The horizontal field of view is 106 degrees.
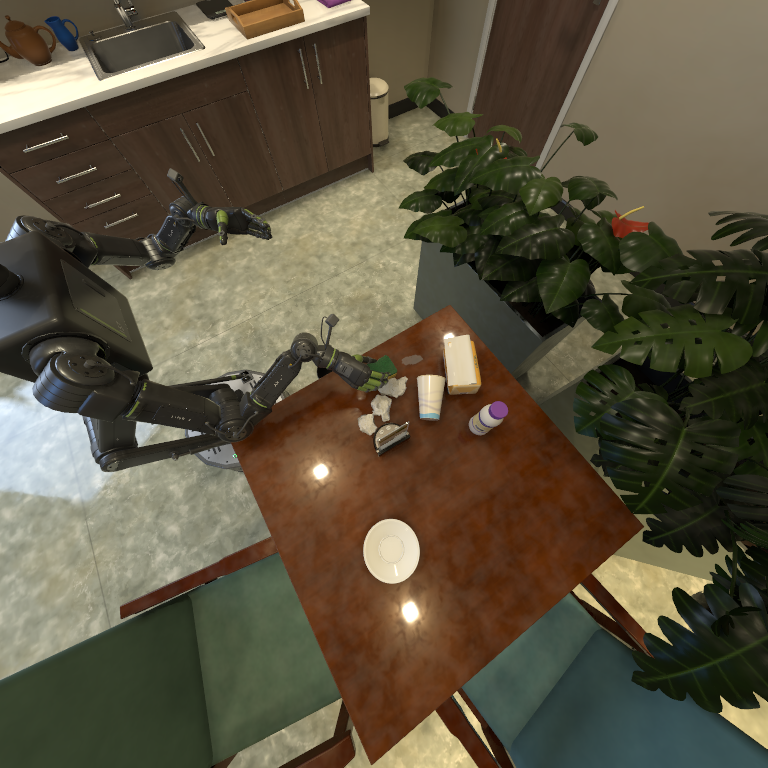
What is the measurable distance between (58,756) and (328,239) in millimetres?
2487

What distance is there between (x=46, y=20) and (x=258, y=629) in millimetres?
2903

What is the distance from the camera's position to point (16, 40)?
1.346 m

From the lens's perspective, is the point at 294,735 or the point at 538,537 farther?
the point at 294,735

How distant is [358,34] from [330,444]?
7.928 feet

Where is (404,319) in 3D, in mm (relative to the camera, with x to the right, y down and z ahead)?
(138, -434, 1928)

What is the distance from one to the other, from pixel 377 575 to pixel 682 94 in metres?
2.551

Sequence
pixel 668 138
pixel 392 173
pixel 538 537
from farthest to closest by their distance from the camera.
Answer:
pixel 392 173 > pixel 668 138 > pixel 538 537

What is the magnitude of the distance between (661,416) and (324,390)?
82.9cm

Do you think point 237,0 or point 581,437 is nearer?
point 581,437

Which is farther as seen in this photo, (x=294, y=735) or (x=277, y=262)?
(x=277, y=262)

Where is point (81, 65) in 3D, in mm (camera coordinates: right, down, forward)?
(-1514, -1594, 1434)

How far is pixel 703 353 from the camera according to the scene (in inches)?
23.74

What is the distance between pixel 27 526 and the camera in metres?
1.510

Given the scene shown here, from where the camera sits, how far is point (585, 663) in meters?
0.866

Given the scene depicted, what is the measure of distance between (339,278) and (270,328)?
60.4cm

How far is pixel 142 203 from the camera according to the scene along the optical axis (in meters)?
1.786

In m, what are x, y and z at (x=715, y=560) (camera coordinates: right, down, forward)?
(1.072, 0.571, 0.926)

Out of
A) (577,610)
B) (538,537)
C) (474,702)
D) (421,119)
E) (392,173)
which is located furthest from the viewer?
(421,119)

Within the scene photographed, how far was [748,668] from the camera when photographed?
503 mm

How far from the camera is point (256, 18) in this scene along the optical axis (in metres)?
1.562

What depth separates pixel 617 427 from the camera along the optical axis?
58.8 centimetres

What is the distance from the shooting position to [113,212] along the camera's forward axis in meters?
1.745
